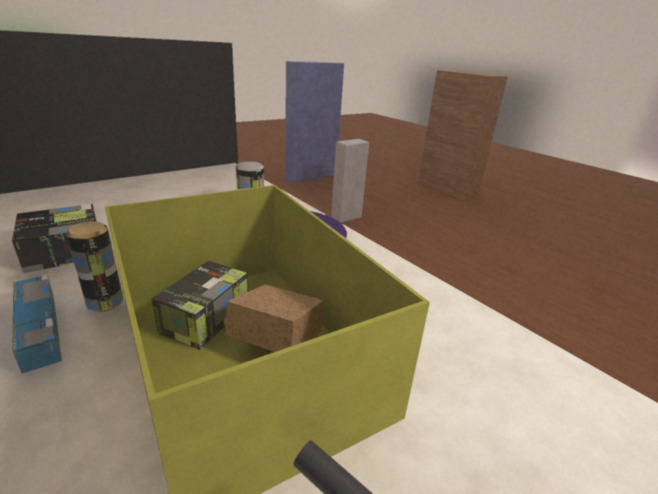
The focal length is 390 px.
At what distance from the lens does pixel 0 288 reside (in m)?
0.650

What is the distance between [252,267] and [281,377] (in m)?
0.412

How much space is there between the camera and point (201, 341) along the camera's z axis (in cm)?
54.5

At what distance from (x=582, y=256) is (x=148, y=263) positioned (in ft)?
7.803

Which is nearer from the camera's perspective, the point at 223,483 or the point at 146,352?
the point at 223,483

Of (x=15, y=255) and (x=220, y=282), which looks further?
(x=15, y=255)

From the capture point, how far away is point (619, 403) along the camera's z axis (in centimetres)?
51.0

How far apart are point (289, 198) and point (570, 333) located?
150.9 centimetres

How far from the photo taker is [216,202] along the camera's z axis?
62.9cm

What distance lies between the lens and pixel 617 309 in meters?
1.781

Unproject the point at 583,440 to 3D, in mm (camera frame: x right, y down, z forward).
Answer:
(296, 225, 456)

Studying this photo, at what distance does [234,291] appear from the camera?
1.942 feet

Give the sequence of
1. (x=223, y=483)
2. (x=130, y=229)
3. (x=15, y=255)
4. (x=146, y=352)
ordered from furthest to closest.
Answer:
(x=15, y=255), (x=130, y=229), (x=146, y=352), (x=223, y=483)

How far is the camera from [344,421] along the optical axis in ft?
1.323

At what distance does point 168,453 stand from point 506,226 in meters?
2.629

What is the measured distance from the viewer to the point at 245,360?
1.753 ft

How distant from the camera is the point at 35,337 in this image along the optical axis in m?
0.498

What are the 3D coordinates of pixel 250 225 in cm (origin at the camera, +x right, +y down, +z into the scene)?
(-13.6, -3.8, 67.9)

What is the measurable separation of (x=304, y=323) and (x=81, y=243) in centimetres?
33.7

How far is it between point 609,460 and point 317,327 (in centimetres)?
36.9

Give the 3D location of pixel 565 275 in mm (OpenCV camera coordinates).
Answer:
(1228, 147, 2036)

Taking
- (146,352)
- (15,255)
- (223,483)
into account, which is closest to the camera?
(223,483)
